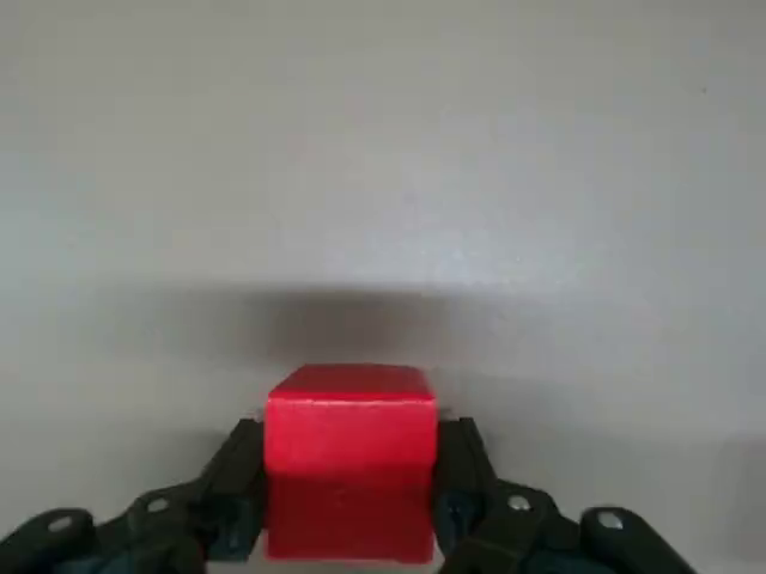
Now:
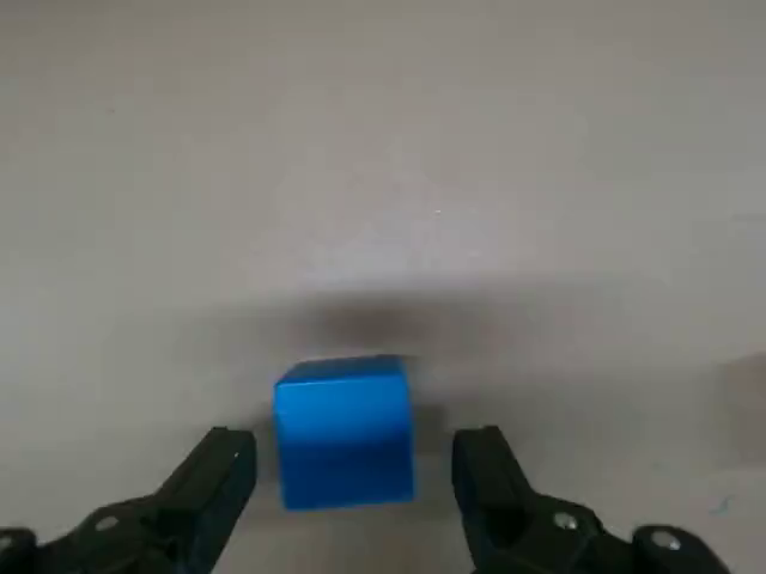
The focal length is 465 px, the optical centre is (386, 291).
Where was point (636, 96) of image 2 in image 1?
out of view
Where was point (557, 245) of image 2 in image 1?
out of view
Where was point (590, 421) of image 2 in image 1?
out of view
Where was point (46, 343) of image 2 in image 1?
[577, 355]
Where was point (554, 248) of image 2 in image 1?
out of view
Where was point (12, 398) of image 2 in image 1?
[526, 411]
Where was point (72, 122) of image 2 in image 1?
[659, 106]
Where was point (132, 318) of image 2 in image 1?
[682, 346]
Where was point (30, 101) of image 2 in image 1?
[616, 72]
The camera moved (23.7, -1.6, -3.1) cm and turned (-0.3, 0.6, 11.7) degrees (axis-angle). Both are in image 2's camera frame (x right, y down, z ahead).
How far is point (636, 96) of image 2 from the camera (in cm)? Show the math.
Same point in image 1: out of view, so can't triangulate
Estimated depth ≈ 21.6 cm
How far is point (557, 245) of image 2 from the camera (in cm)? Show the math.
Same point in image 1: out of view, so can't triangulate
Estimated depth ≈ 21.6 cm
